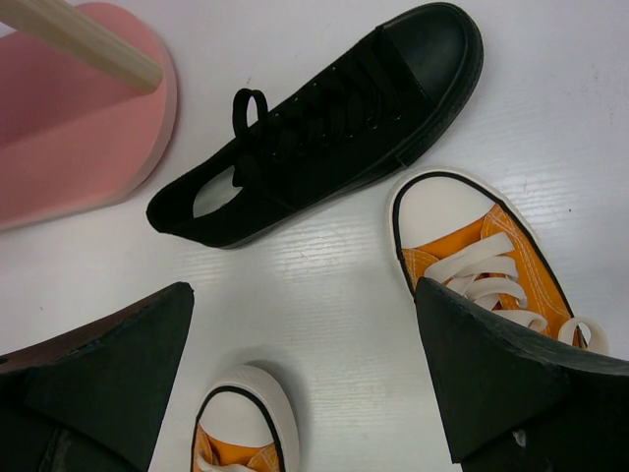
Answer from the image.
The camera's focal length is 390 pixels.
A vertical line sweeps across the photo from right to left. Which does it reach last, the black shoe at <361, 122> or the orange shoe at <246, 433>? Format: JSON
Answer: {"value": "the orange shoe"}
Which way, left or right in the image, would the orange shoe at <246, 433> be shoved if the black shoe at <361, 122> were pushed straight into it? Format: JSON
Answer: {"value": "left"}
